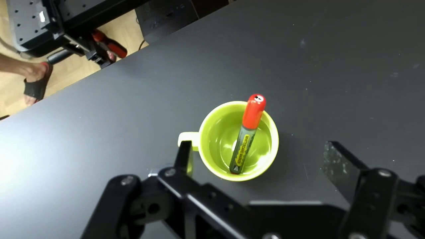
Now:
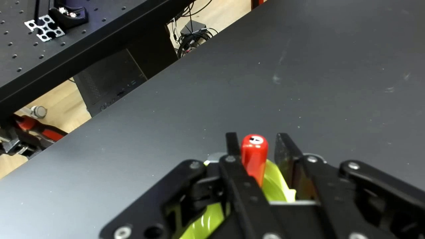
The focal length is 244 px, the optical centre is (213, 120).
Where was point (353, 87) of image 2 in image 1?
[365, 65]
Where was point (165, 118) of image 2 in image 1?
[204, 58]
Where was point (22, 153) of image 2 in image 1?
[97, 62]
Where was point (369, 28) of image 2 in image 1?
[407, 10]
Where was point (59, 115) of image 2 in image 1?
hidden
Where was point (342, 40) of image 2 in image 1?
[376, 18]
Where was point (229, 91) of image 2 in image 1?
[260, 45]
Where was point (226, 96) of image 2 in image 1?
[257, 50]
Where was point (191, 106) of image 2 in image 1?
[227, 52]
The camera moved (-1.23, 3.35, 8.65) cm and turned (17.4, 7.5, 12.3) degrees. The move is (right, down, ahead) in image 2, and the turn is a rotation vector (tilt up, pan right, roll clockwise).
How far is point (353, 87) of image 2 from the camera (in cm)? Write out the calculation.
Same point in image 1: (365, 65)
Lens distortion: small
Without the rotation = (365, 65) rotated by (-17.4, -7.5, -12.3) degrees = (313, 116)
Disparity in x = 313 - 353 = -40 px
Pixels from centre = 313 - 213 = 100 px
Depth = (focal length * move right - pixels from centre * move ahead) / disparity = (244 * (-1.23) - 100 * 8.65) / (-40) = (-300.12 - 865) / (-40) = -1165.12 / (-40) = 29.1 cm
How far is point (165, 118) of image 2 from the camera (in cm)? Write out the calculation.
Same point in image 1: (204, 58)
Lens distortion: small
Without the rotation = (204, 58) rotated by (-17.4, -7.5, -12.3) degrees = (167, 139)
Disparity in y = 139 - 118 = 21 px
Pixels from centre = 139 - 120 = 19 px
Depth = (focal length * move down - pixels from centre * move ahead) / disparity = (244 * 3.35 - 19 * 8.65) / 21 = (817.4 - 164.35) / 21 = 653.05 / 21 = 31.1 cm
